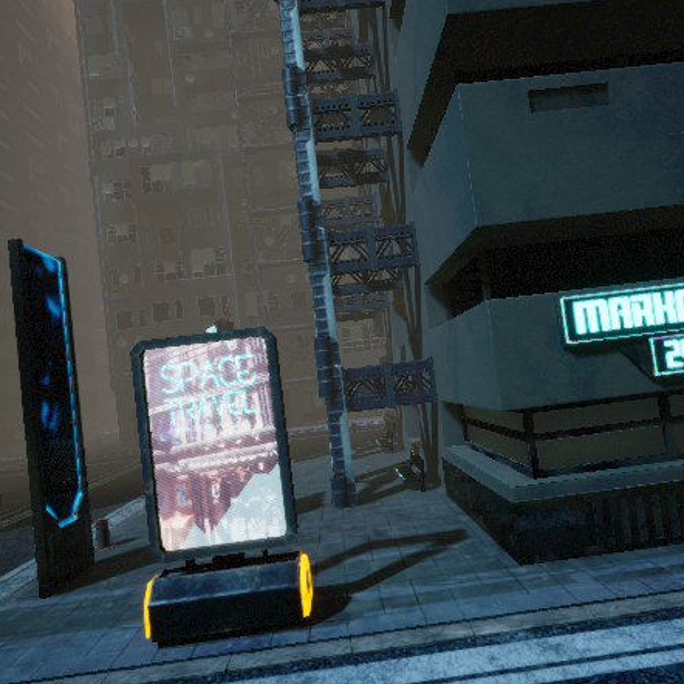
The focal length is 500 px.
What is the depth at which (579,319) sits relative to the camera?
257 inches

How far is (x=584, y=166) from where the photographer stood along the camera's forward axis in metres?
6.81

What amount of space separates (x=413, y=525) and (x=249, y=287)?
1094 inches

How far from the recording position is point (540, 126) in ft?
22.5

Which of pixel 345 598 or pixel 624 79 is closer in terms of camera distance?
pixel 345 598

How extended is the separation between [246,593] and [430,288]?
724cm

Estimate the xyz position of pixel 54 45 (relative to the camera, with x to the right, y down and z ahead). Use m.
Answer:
(-33.40, -34.41, 59.33)

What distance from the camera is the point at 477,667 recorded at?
14.3 ft

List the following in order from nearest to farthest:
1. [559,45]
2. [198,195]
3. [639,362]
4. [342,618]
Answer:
1. [342,618]
2. [639,362]
3. [559,45]
4. [198,195]

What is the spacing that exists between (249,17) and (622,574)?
39464mm

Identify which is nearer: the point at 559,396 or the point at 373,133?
the point at 559,396

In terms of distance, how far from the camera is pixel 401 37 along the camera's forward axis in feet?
33.2

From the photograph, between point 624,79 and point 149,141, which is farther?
point 149,141

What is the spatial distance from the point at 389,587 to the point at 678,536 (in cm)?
387

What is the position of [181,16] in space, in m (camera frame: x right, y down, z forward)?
(-11.34, -23.07, 36.09)

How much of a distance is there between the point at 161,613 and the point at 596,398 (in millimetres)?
5934

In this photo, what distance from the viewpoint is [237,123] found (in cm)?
3389

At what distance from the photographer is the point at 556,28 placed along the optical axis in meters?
7.51

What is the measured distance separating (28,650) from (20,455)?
39530 mm

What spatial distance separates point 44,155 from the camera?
5453cm

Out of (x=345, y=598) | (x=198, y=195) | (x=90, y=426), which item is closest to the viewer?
(x=345, y=598)

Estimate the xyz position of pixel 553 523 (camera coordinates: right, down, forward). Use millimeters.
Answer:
(2765, 2387, 6359)

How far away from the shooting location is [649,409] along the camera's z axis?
272 inches
